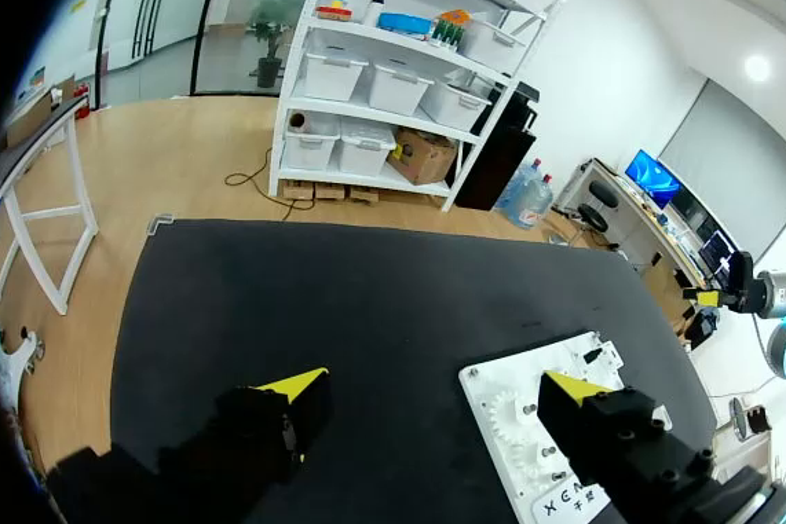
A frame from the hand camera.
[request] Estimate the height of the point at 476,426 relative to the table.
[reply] Approx. 0.0 centimeters.
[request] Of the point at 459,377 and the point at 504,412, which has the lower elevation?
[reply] The point at 459,377.
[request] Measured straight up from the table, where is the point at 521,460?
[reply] Approx. 1.6 centimeters.
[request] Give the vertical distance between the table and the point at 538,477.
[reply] Approx. 1.6 centimeters.
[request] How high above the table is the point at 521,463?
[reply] Approx. 1.5 centimeters.
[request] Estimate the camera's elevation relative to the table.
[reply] Approx. 25.7 centimeters.
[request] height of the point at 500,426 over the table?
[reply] Approx. 1.7 centimeters.
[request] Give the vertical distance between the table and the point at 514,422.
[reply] Approx. 2.4 centimeters.
